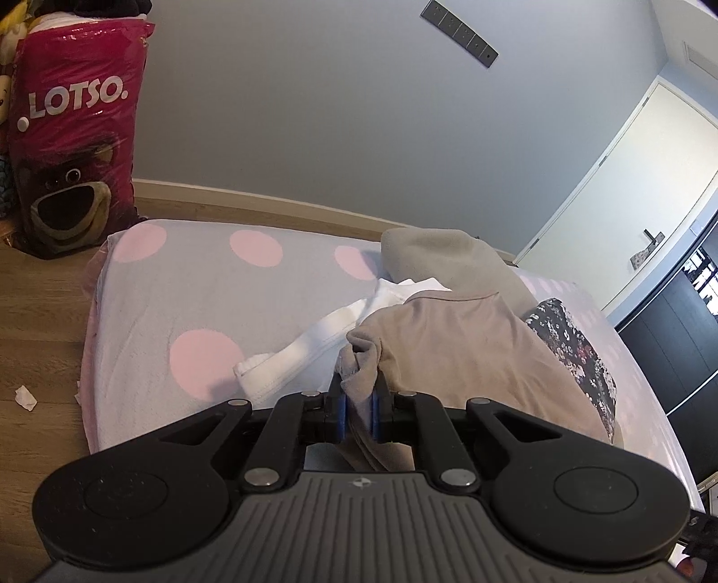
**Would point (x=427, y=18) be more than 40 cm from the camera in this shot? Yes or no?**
Yes

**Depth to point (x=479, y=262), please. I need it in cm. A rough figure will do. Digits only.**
54

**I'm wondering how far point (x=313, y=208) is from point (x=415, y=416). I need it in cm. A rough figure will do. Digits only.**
142

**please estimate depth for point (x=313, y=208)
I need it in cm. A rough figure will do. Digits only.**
142

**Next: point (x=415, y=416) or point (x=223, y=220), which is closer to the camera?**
point (x=415, y=416)

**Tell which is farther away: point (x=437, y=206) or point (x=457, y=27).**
point (x=437, y=206)

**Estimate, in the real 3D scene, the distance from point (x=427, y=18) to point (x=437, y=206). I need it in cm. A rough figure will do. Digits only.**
96

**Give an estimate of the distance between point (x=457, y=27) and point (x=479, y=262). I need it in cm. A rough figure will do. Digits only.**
105

